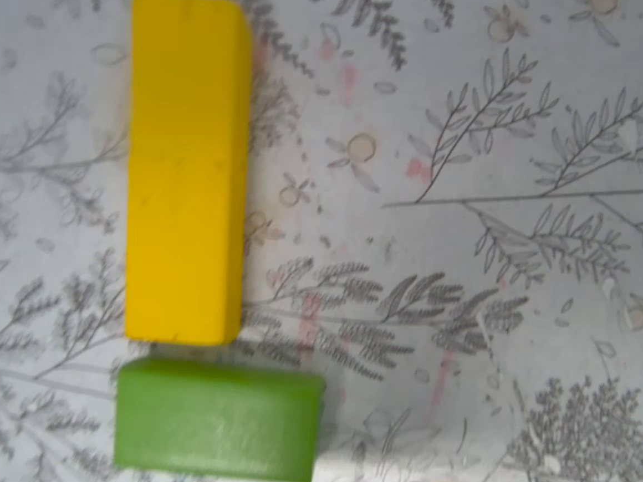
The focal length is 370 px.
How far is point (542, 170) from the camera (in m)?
0.122
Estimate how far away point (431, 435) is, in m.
0.129
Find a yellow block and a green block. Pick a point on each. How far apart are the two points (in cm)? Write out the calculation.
Yellow block: pixel (190, 32), depth ≈ 10.2 cm
Green block: pixel (204, 418), depth ≈ 11.1 cm
Difference across the image ≈ 10.1 cm
Depth difference = 11.1 - 10.2 = 0.9 cm
Total distance = √(difference across the image² + depth difference²) = √(10.1² + 0.9²) = 10.1 cm
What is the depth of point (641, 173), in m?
0.123
